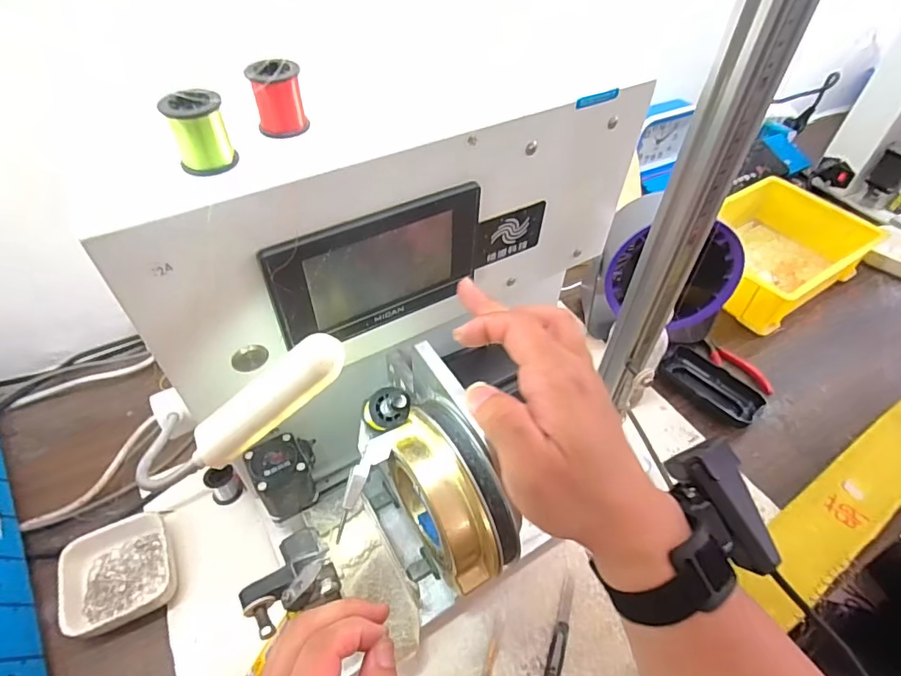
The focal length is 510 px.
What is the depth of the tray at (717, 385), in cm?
58.7
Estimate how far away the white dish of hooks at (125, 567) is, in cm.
43.8
